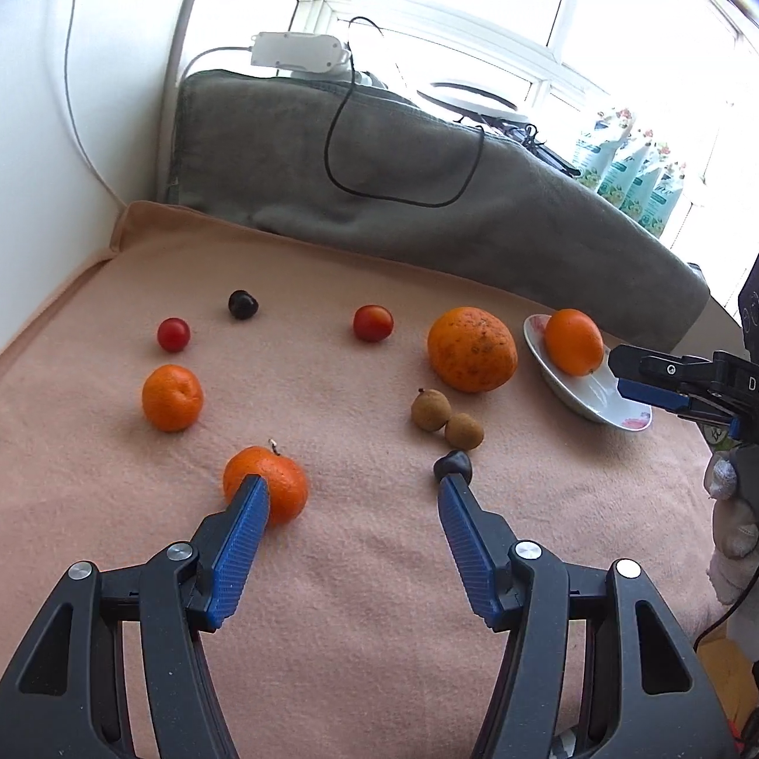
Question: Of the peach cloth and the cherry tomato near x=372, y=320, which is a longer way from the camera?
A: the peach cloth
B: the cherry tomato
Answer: B

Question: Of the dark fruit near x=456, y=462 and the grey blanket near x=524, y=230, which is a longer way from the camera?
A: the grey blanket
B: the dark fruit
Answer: A

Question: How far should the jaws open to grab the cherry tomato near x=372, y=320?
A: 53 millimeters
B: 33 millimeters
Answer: B

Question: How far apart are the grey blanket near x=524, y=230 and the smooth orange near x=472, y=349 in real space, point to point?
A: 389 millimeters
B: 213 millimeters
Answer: B

